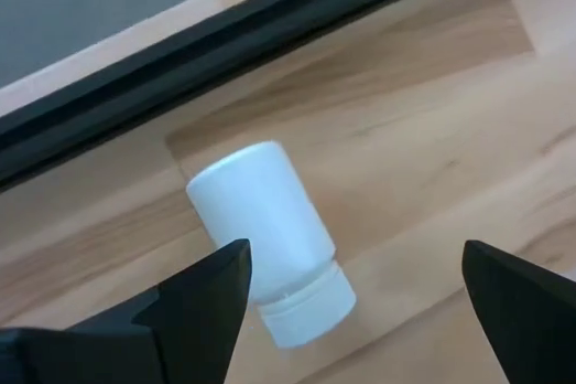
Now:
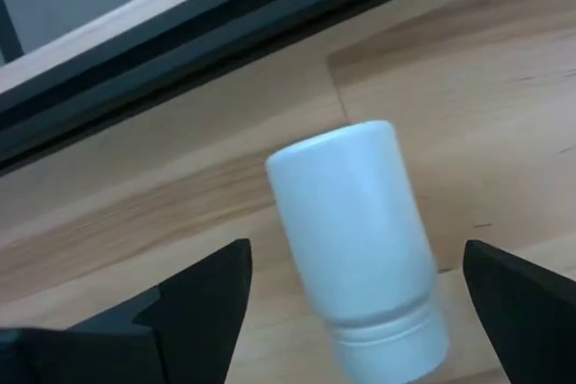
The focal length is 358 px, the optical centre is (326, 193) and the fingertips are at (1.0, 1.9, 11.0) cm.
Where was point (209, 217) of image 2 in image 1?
[75, 278]
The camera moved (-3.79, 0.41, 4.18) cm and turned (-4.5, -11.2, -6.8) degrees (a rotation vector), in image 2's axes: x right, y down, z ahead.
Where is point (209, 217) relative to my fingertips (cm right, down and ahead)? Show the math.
In image 1: (75, 278)
Lens distortion: too large to triangulate
Depth by eye ≈ 14.1 cm
Right of the camera = (x - centre x) × depth / focal length = (209 - 326) × 14.1 / 358 = -4.6 cm
Down from the camera = (y - centre y) × depth / focal length = (217 - 193) × 14.1 / 358 = 0.9 cm
From the fingertips = (right, down, depth) - fingertips = (-4.6, 0.9, 14.1) - (1.0, 1.9, 11.0) = (-5.6, -1.0, 3.1) cm
Would the fingertips close on that exact spot? no
